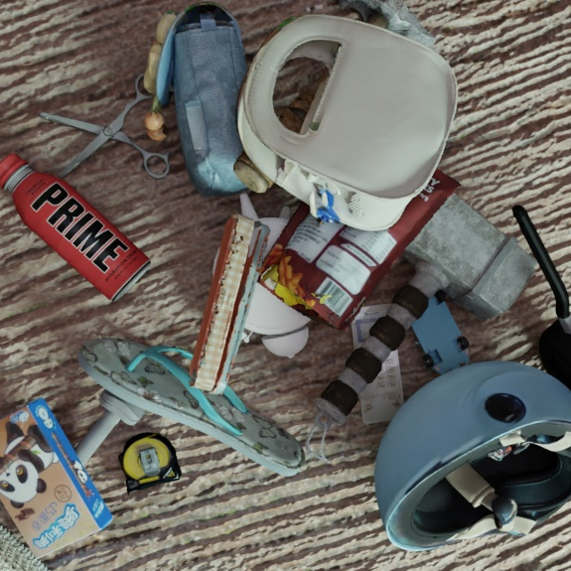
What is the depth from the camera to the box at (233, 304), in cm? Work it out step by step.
Opposite edges: (251, 218), (205, 393)
Physical size parallel to the image plane ~ 18.3 cm
Size in the image = sqrt((251 - 205)**2 + (393 - 218)**2) = 181 px
Focal length ~ 910 px
Distance = focal length * physical size / size in the image = 910 * 18.3 / 181 = 92.0 cm
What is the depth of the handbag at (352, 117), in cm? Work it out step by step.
Opposite edges: (241, 90), (443, 152)
Physical size parallel to the image plane ~ 20.9 cm
Size in the image = sqrt((443 - 241)**2 + (152 - 90)**2) = 211 px
Distance = focal length * physical size / size in the image = 910 * 20.9 / 211 = 90.1 cm
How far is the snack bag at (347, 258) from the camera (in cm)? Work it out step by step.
Opposite edges: (439, 171), (320, 320)
Physical size parallel to the image plane ~ 19.7 cm
Size in the image = sqrt((439 - 320)**2 + (320 - 171)**2) = 191 px
Distance = focal length * physical size / size in the image = 910 * 19.7 / 191 = 93.9 cm
